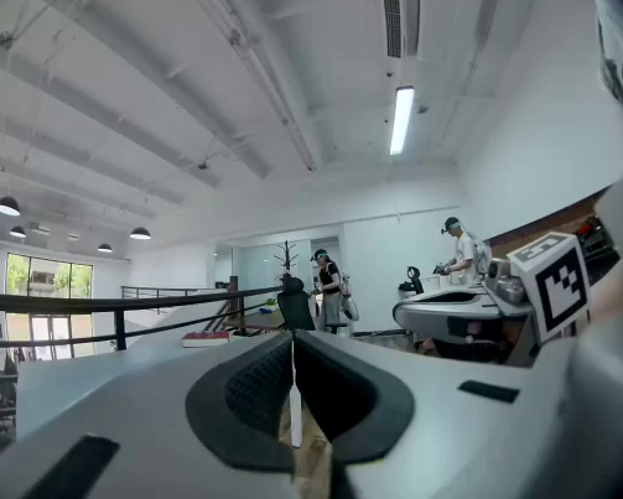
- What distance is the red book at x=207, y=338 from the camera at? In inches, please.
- Estimated at 37.6 in.
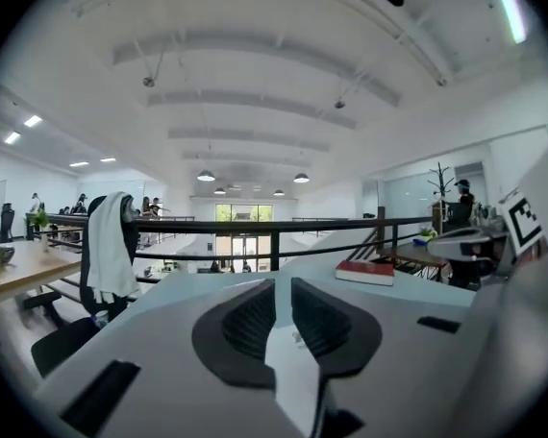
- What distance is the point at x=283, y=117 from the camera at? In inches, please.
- Estimated at 130.9 in.
